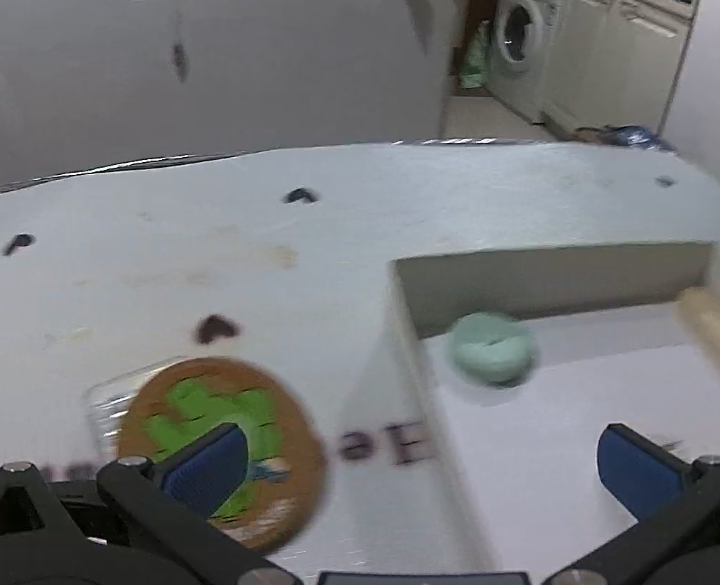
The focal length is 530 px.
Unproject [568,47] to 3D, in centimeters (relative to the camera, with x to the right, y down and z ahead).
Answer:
(96.1, -117.9, 219.8)

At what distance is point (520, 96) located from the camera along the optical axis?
8.719 feet

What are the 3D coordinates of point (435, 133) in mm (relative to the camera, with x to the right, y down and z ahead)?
(170, -370, 1192)

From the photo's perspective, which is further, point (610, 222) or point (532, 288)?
point (610, 222)

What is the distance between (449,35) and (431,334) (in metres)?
0.94

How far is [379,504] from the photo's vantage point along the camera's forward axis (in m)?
0.24

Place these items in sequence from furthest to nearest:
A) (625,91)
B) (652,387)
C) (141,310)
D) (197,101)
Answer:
(625,91), (197,101), (141,310), (652,387)

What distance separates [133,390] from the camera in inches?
10.99

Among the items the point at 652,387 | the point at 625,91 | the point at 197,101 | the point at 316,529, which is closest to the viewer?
the point at 316,529

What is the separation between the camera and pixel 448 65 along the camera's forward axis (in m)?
1.09

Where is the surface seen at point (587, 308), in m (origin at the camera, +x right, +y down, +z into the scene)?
(0.163, 0.012, 0.358)

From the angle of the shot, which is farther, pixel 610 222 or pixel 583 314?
pixel 610 222

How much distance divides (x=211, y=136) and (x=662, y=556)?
1130mm

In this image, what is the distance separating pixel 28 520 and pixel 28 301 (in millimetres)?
310

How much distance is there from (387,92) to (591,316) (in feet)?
2.91

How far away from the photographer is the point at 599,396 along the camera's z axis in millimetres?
288

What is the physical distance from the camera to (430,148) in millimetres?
538

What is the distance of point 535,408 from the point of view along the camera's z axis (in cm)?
28.0

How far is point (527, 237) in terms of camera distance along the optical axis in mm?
420

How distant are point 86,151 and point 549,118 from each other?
7.259 feet

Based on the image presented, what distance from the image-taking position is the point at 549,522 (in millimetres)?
225

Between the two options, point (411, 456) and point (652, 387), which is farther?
point (652, 387)

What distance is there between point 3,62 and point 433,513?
3.734 feet
